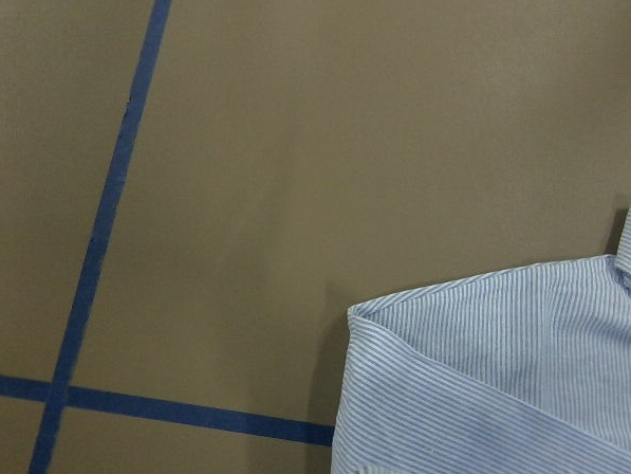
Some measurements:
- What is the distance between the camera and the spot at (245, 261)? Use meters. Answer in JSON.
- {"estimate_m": 0.266}
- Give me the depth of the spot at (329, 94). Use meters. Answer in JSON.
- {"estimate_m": 0.291}
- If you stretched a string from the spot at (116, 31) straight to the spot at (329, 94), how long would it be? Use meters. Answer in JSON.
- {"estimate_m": 0.130}
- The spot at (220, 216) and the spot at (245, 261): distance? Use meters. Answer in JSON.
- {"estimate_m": 0.029}
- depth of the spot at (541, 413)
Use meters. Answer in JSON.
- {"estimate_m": 0.248}
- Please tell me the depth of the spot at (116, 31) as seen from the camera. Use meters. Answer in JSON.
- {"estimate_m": 0.292}
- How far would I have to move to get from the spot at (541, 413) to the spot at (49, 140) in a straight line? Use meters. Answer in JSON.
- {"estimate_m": 0.300}
